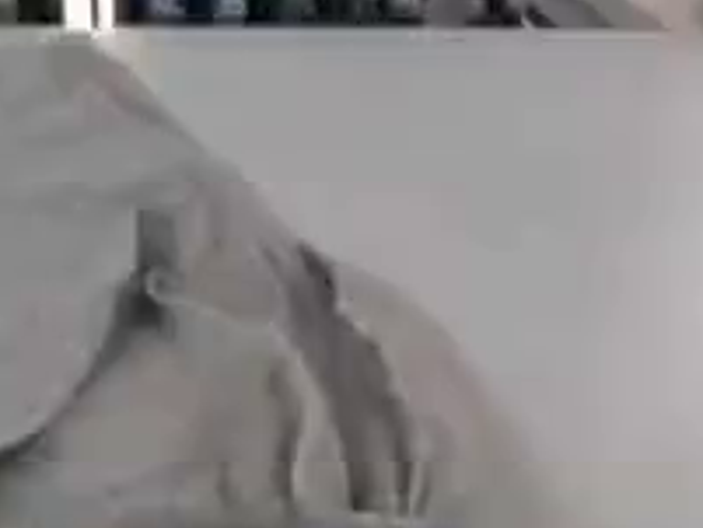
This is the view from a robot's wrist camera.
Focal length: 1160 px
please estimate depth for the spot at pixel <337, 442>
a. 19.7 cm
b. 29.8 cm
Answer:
b
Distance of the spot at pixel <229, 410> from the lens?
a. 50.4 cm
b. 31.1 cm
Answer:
b
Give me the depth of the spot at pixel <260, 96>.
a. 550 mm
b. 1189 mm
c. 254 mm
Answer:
a
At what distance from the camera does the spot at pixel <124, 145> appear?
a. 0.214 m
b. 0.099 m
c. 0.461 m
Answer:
c
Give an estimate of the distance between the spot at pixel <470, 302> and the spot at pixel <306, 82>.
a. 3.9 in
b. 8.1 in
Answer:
b
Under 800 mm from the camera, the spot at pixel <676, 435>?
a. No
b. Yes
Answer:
b
